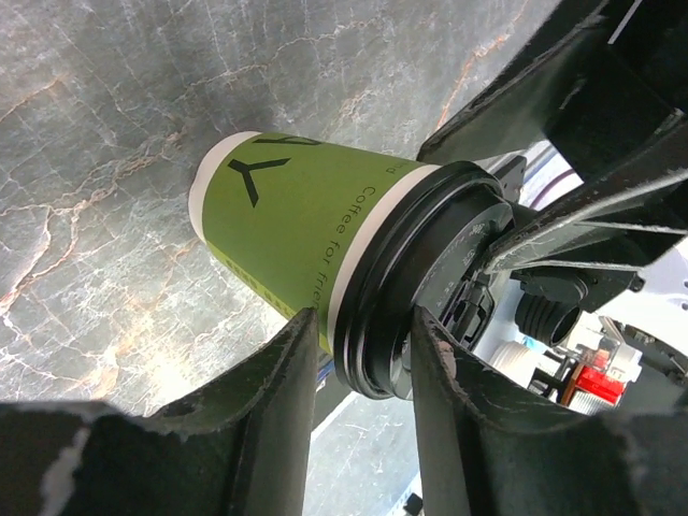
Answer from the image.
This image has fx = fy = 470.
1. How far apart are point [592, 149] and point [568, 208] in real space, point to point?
Approx. 6.9cm.
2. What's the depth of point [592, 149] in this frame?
Approx. 20.2cm.
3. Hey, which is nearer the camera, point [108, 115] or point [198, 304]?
Point [108, 115].
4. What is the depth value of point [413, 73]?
Approx. 29.3cm.
